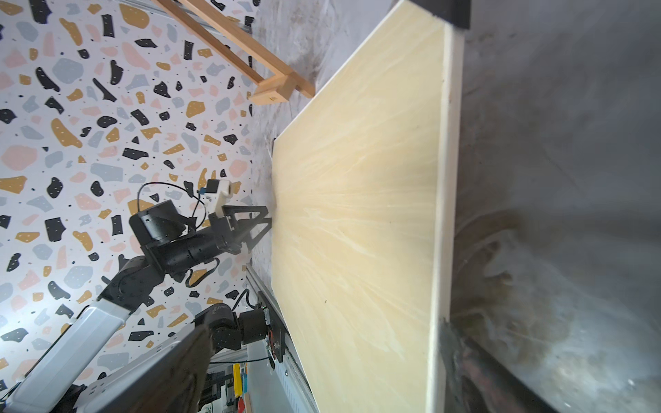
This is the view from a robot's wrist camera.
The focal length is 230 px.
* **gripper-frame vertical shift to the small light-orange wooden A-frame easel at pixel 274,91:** Up 0.077 meters.
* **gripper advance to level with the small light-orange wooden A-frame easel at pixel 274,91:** 0.278 meters.
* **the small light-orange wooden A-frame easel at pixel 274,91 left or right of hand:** Left.
